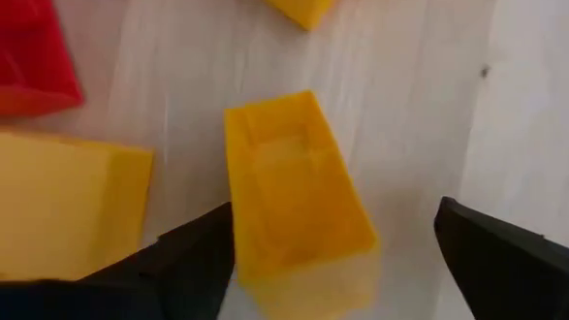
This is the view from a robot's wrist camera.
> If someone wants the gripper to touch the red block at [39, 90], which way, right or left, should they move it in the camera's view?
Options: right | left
left
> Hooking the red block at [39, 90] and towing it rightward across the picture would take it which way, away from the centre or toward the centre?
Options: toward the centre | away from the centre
toward the centre
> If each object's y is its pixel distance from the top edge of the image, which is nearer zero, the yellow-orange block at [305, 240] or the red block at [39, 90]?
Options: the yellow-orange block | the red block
the red block
